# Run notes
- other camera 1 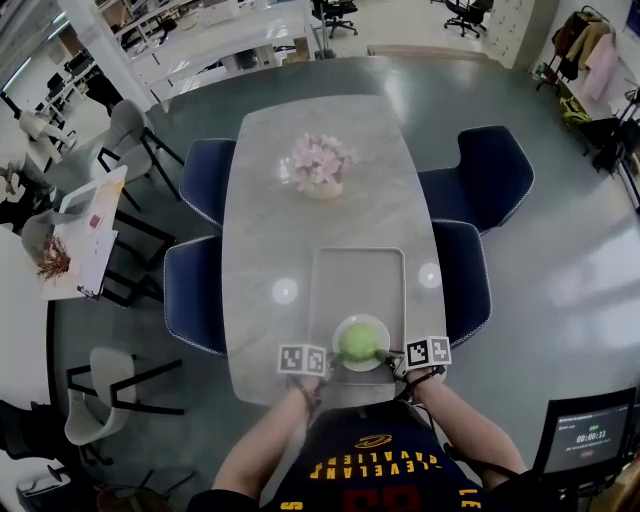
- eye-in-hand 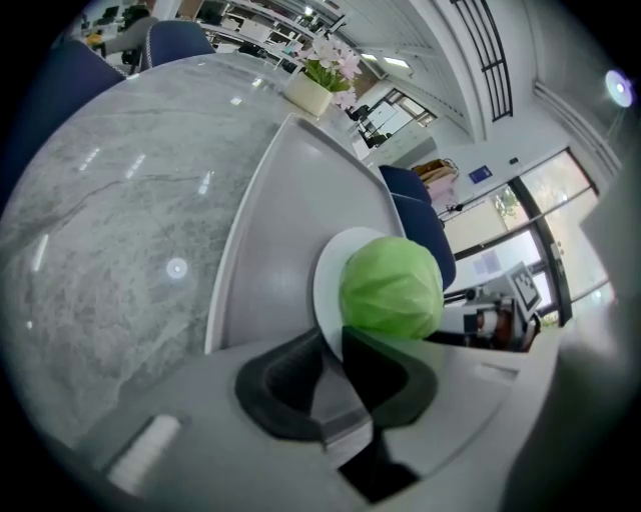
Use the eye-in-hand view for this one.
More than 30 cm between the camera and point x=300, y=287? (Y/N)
N

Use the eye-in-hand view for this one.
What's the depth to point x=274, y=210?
It's roughly 13.3 cm from the lens.

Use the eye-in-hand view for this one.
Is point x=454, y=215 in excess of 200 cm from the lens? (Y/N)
Y

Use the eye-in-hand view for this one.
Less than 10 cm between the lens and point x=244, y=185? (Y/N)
N

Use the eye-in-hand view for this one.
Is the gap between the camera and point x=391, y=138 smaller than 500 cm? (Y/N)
Y

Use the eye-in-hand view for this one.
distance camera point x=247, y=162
Depth: 13.9 cm.

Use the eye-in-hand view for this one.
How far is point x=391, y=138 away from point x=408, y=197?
Somewhere around 421.1 cm.

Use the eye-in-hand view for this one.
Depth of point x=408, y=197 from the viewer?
Around 47.7 cm.

